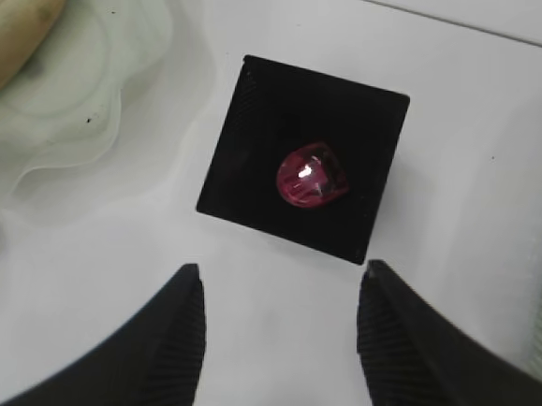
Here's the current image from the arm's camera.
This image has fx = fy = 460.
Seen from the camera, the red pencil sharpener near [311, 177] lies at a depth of 241 mm.
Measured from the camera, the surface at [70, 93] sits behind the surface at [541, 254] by 57 mm.
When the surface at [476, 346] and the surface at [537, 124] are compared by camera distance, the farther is the surface at [537, 124].
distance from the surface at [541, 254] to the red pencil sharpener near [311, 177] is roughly 144 mm
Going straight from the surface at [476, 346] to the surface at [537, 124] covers 240 mm.
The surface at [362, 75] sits 292 mm from the camera.
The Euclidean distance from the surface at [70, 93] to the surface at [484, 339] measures 310 mm.
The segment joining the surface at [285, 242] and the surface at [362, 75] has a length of 119 mm.
